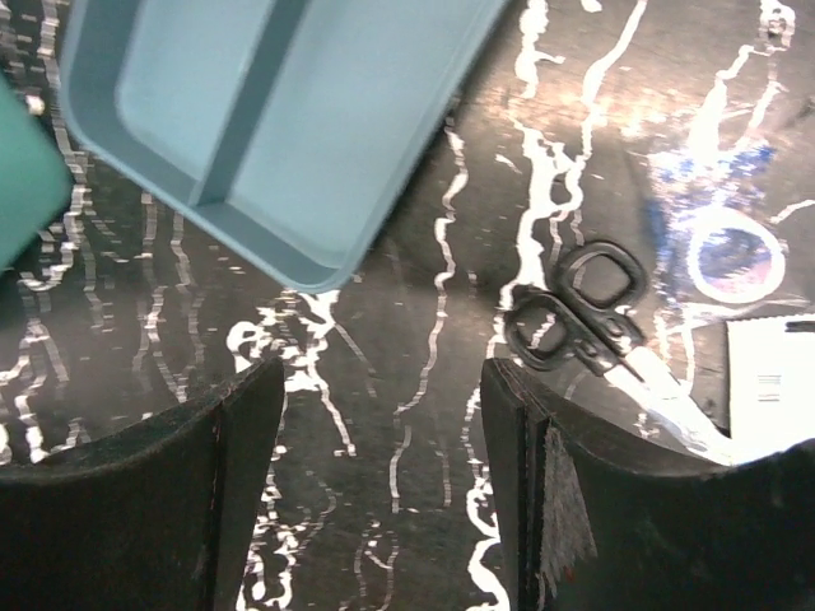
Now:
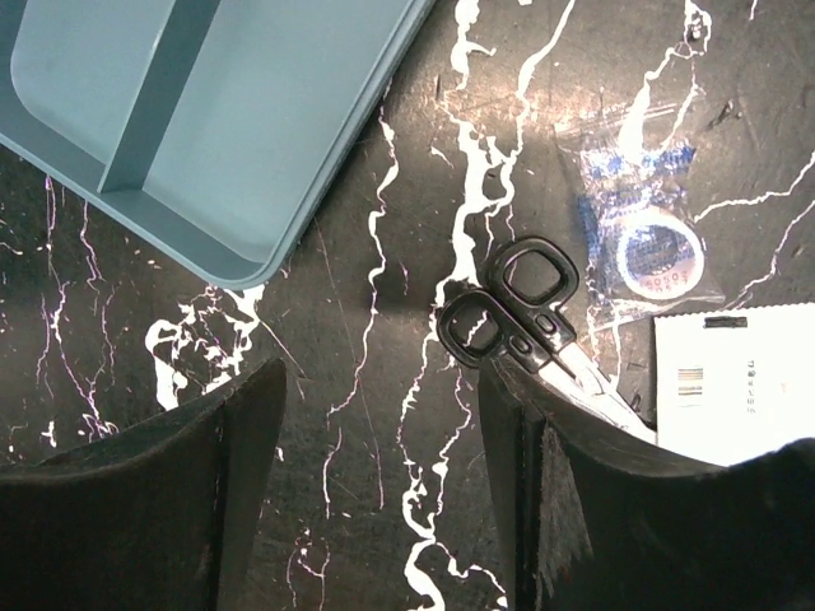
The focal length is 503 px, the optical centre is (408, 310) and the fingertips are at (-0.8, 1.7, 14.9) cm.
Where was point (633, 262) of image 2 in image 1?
[706, 266]
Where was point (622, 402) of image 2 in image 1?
[694, 408]
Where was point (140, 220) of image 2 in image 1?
[226, 230]
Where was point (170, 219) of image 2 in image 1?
[252, 229]
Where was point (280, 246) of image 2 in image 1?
[353, 252]
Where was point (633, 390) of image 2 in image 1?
[705, 395]
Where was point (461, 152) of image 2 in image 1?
[526, 158]
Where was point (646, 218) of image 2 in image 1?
[720, 221]
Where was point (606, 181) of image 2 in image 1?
[676, 184]
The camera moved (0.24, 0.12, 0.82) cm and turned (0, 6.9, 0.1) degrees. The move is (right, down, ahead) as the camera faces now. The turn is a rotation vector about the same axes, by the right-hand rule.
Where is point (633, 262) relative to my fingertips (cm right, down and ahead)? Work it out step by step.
Match in image 1: (706, 266)
Lens distortion: small
Corrected for the turn = (706, 266) rotated by (0, -6.9, -0.1) degrees = (629, 268)
Disparity in y = 268 - 262 = 6 px, too small to triangulate
Estimated depth ≈ 17.7 cm
Right of the camera = (x - centre x) × depth / focal length = (633 - 408) × 17.7 / 503 = 7.9 cm
Down from the camera = (y - centre y) × depth / focal length = (262 - 310) × 17.7 / 503 = -1.7 cm
Offset = (right, down, depth) - fingertips = (7.9, -1.7, 17.7) - (-0.8, 1.7, 14.9) = (8.7, -3.4, 2.8) cm
Would the fingertips close on that exact spot? no
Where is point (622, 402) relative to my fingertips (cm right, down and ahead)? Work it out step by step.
Match in image 1: (694, 408)
Lens distortion: small
Corrected for the turn = (694, 408) rotated by (0, -6.9, -0.1) degrees = (619, 402)
Disparity in x = 619 - 622 = -3 px, too small to triangulate
Estimated depth ≈ 21.1 cm
Right of the camera = (x - centre x) × depth / focal length = (622 - 408) × 21.1 / 503 = 9.0 cm
Down from the camera = (y - centre y) × depth / focal length = (402 - 310) × 21.1 / 503 = 3.9 cm
Offset = (right, down, depth) - fingertips = (9.0, 3.9, 21.1) - (-0.8, 1.7, 14.9) = (9.8, 2.2, 6.2) cm
Would the fingertips close on that exact spot? no
